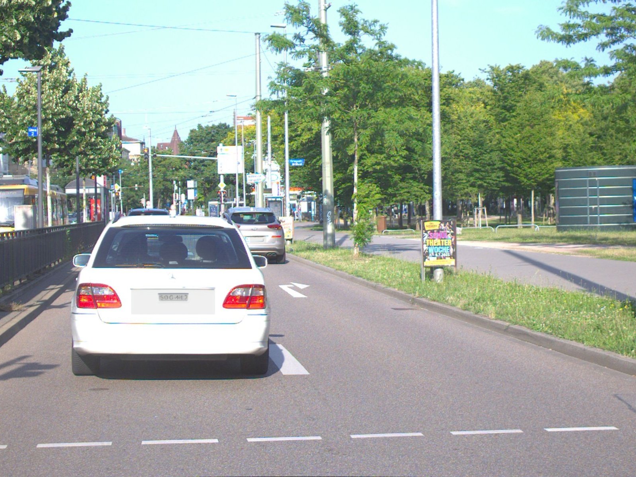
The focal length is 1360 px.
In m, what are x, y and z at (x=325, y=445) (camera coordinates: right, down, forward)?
(0.05, 1.33, 8.87)

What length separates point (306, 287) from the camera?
26839 millimetres

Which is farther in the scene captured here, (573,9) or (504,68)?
(504,68)

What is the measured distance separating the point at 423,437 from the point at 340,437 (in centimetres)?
56

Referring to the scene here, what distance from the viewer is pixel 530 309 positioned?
60.1 feet

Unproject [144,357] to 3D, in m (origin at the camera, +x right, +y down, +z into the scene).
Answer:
(-1.41, 0.97, 11.08)

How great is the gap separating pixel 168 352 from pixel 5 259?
9.78 meters

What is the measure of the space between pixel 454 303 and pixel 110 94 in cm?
2090

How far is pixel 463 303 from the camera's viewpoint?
20730mm

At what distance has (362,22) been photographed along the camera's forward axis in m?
36.1

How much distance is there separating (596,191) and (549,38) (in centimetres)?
2010

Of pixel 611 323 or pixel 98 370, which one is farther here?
pixel 611 323

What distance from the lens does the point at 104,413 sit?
10130 mm

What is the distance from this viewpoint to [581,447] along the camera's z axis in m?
8.64

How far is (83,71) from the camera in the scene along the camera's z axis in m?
40.1

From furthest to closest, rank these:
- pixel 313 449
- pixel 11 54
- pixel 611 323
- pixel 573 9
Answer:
pixel 573 9 → pixel 11 54 → pixel 611 323 → pixel 313 449

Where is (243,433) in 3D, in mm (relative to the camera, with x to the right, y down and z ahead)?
(-512, 1332, 9385)

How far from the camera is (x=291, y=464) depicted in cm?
824

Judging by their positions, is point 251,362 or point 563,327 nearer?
point 251,362

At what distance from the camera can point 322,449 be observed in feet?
28.8

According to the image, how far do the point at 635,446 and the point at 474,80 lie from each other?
219 ft

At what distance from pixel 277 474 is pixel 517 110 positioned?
71.4 metres

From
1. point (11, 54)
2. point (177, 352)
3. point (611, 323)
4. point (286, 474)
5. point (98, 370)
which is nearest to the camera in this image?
point (286, 474)
